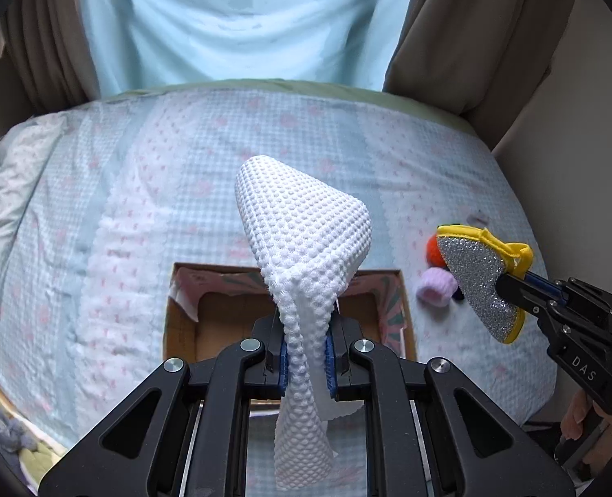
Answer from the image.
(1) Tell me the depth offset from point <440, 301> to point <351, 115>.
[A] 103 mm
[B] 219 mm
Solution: [B] 219 mm
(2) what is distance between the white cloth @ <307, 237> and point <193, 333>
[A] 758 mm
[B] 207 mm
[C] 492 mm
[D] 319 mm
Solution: [D] 319 mm
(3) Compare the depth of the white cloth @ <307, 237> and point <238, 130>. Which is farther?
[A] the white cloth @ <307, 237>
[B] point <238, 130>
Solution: [B] point <238, 130>
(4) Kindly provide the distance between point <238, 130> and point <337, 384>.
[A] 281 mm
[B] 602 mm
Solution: [B] 602 mm
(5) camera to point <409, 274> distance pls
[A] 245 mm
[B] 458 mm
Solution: [B] 458 mm
